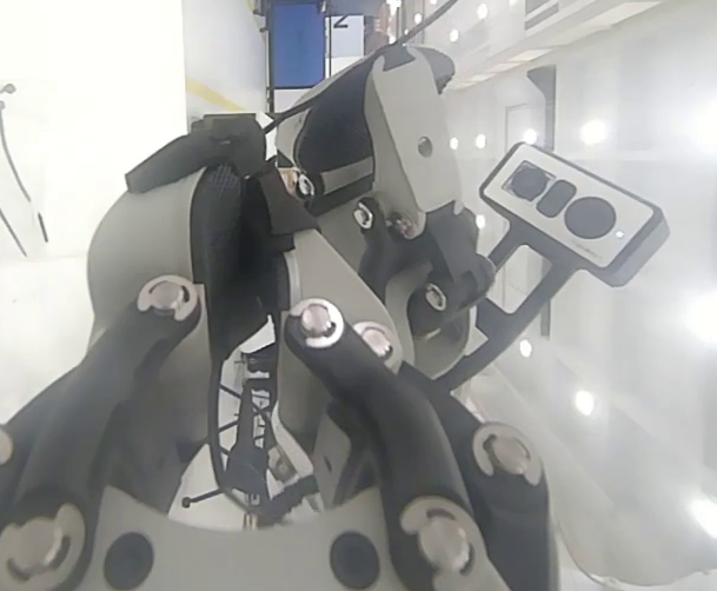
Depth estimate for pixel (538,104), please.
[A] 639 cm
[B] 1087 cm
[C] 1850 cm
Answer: [A]
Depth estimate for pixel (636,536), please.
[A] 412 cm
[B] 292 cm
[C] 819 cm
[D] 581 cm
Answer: [D]
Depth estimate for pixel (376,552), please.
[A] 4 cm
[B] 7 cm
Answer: [B]
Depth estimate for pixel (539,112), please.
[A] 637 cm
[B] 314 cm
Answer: [A]
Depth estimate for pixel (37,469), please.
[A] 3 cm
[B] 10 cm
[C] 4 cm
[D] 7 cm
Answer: [D]
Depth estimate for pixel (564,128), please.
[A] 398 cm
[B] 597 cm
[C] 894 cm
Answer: [B]
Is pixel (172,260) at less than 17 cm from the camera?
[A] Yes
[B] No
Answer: [A]
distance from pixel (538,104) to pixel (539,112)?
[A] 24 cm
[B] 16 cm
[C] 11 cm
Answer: [C]
